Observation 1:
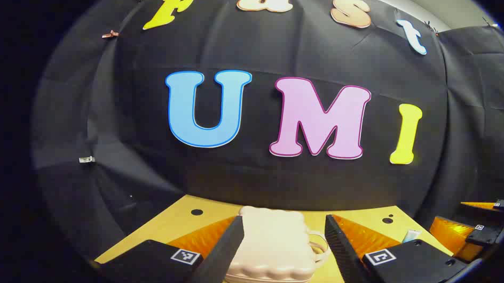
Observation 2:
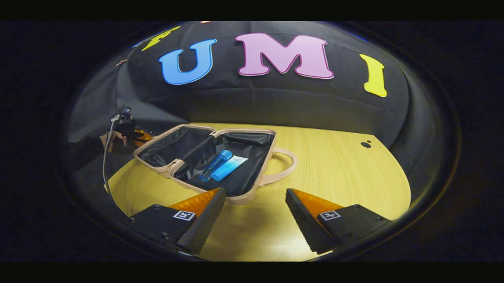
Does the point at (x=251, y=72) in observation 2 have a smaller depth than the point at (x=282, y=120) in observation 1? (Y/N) Y
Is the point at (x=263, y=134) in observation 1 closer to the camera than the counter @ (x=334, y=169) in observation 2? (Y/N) N
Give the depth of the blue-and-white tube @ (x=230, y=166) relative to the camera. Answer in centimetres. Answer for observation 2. 35.9 centimetres
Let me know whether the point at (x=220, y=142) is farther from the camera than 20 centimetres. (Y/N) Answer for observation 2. Y
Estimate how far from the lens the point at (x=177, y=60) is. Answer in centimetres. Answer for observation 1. 57.1 centimetres
